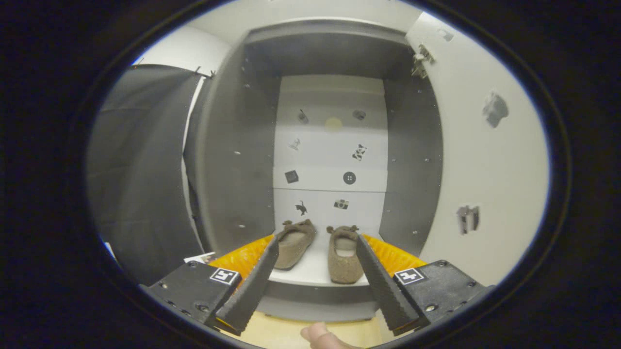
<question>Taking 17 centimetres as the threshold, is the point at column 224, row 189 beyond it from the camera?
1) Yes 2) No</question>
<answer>1</answer>
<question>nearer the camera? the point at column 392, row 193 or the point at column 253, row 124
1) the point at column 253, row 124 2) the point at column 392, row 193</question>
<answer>1</answer>
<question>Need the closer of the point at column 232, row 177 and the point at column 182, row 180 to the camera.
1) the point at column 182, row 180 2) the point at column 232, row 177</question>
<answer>2</answer>
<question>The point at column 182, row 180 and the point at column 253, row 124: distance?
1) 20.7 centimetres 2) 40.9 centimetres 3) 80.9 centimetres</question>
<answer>3</answer>
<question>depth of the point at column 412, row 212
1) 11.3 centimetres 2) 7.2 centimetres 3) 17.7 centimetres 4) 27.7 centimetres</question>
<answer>4</answer>
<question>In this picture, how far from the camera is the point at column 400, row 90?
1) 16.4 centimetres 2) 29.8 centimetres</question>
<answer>2</answer>
